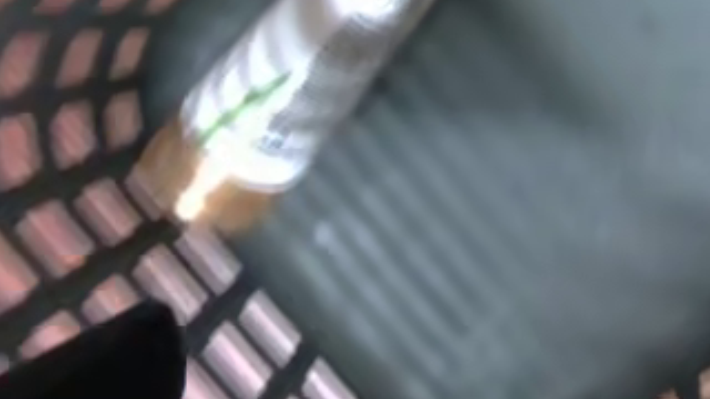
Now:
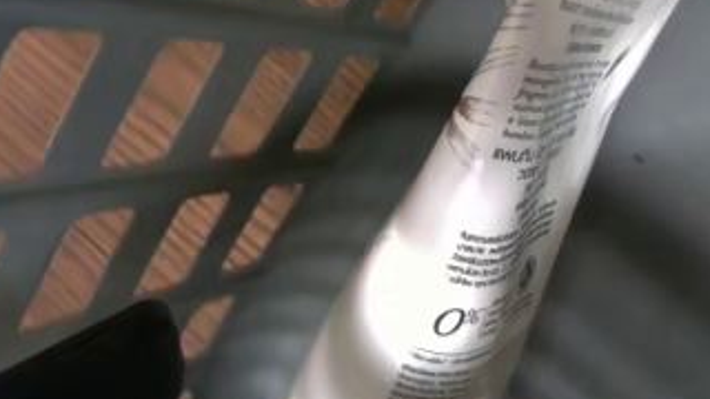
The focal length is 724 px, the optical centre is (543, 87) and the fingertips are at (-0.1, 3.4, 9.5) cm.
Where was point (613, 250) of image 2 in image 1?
[468, 11]
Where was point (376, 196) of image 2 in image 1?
out of view
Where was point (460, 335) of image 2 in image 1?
[385, 11]
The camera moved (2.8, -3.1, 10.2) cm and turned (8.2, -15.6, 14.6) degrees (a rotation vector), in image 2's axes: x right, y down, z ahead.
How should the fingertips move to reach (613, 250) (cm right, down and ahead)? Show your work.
Same point in image 1: (468, 11)
Lens distortion: small
Without the rotation = (468, 11) rotated by (-8.2, 15.6, -14.6) degrees = (661, 110)
Parallax in y = 110 - 250 = -140 px
Pixels from centre = 110 - 87 = 23 px
Depth = (focal length * move down - pixels from centre * move ahead) / parallax = (724 * (-3.1) - 23 * 10.2) / (-140) = (-2244.4 - 234.6) / (-140) = -2479 / (-140) = 17.7 cm
Right of the camera = (x - centre x) * depth / focal length = (613 - 543) * 17.7 / 724 = 1.7 cm
Down from the camera = (y - centre y) * depth / focal length = (250 - 87) * 17.7 / 724 = 4.0 cm
From the fingertips = (right, down, depth) - fingertips = (1.7, 4.0, 17.7) - (-0.1, 3.4, 9.5) = (1.8, 0.6, 8.2) cm
Between the fingers? no
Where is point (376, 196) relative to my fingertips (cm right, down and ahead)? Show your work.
Same point in image 1: out of view, so can't triangulate
Depth by eye: about 18.2 cm
Right of the camera = (x - centre x) * depth / focal length = (376 - 543) * 18.2 / 724 = -4.2 cm
Down from the camera = (y - centre y) * depth / focal length = (196 - 87) * 18.2 / 724 = 2.7 cm
From the fingertips = (right, down, depth) - fingertips = (-4.2, 2.7, 18.2) - (-0.1, 3.4, 9.5) = (-4.1, -0.7, 8.7) cm
Between the fingers? no
